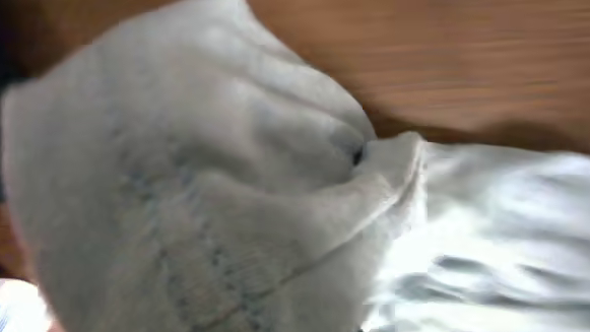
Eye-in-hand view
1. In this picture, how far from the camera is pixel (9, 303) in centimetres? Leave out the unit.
16.5
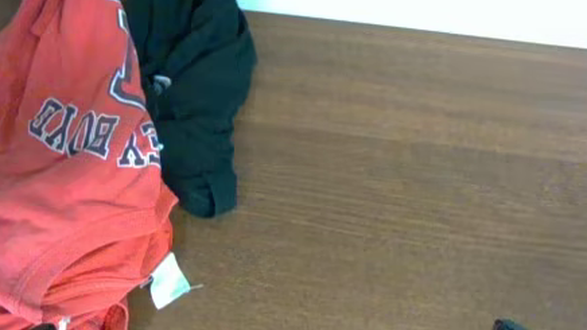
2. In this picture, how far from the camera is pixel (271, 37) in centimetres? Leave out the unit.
49.1
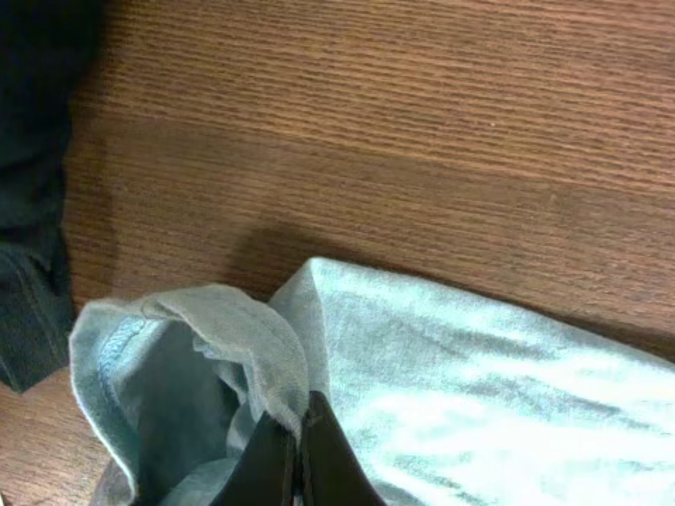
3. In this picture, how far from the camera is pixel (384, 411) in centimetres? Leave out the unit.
15.5
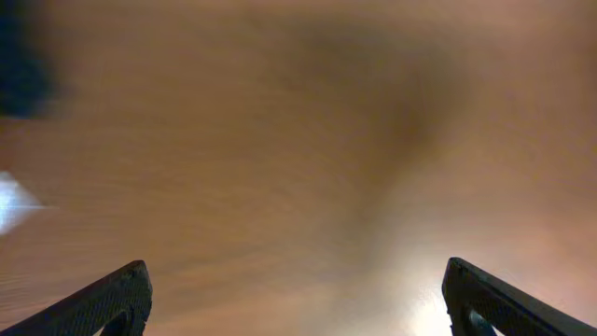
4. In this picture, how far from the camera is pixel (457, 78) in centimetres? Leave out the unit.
38.4
